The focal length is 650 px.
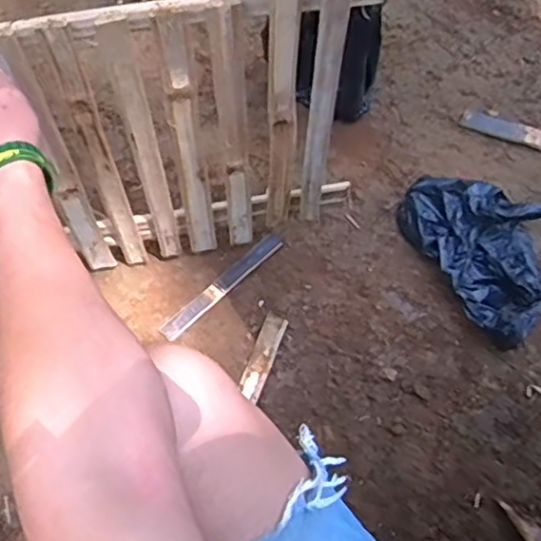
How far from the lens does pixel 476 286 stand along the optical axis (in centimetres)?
87.6

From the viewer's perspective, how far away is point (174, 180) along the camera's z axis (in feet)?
2.408

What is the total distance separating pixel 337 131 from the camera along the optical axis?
994 millimetres

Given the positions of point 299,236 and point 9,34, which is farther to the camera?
point 299,236

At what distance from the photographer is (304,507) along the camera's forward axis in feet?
1.328

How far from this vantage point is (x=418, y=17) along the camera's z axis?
109.8 centimetres

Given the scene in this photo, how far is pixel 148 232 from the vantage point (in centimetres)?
83.5

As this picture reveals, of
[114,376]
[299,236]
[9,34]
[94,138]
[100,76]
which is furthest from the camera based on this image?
[299,236]

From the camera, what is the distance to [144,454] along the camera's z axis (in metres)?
0.309

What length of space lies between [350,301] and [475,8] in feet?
1.922

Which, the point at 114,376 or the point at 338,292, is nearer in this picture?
the point at 114,376

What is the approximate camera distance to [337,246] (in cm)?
91.4

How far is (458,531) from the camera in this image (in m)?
0.768

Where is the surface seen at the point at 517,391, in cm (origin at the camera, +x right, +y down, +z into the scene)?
(31.6, 15.5, 83.8)

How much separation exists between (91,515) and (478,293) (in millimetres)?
699

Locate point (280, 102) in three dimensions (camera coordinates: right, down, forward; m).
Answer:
(0.009, -0.168, 0.645)

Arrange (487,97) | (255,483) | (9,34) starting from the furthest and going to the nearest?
(487,97) > (9,34) > (255,483)

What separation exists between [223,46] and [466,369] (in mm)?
517

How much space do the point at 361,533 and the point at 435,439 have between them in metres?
0.368

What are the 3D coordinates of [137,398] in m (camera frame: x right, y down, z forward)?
(-0.069, 0.066, 0.331)

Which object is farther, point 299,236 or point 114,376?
point 299,236

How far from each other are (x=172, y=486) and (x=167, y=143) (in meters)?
0.442

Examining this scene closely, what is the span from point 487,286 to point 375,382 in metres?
0.202
